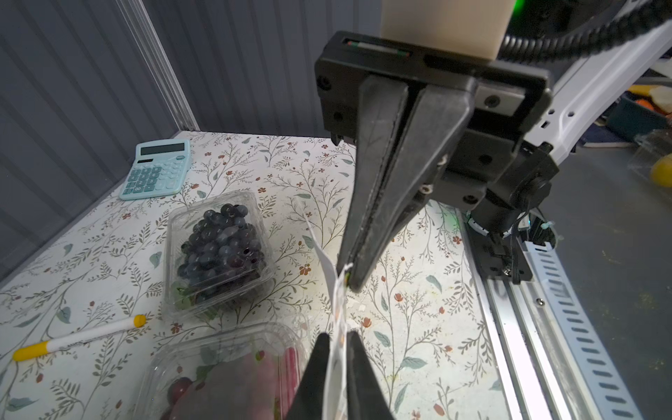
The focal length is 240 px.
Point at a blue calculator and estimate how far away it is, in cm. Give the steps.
Location: (157, 174)
Edges: (130, 170), (189, 166)
Size in the image = √((189 − 130)² + (170 − 166)²) = 59 px
Physical size ≈ 12.4 cm
Distance = focal length × physical size ÷ size in the image = 240 × 12.4 ÷ 59 = 50.4 cm
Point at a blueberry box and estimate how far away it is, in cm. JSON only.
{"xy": [220, 261], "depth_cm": 30.3}
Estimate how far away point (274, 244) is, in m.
0.399
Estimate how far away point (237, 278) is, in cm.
28.2
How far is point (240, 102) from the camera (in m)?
0.666
